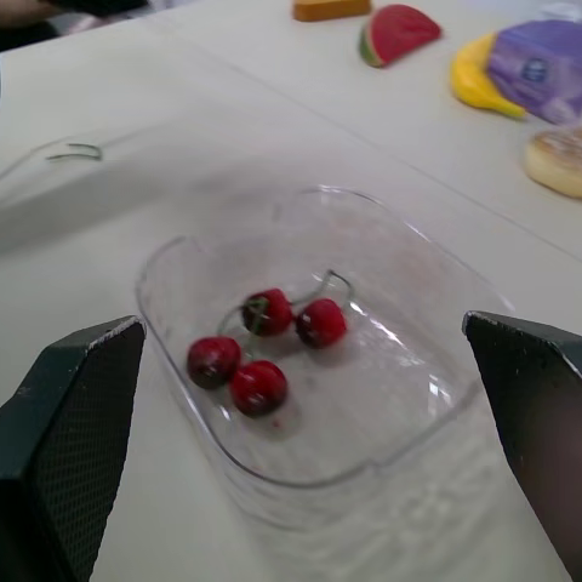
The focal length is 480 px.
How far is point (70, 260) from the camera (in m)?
0.356
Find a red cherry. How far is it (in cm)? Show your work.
Pixel: (258, 384)
Edge pixels: (233, 401), (284, 375)
Span in pixels = sqrt((284 - 233)^2 + (401 - 375)^2) = 57 px
True span ≈ 3.0 cm
Distance = focal length * true span / span in pixels = 480 * 3.0 / 57 = 25.3 cm
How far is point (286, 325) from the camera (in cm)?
28.6
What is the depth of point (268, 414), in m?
0.250
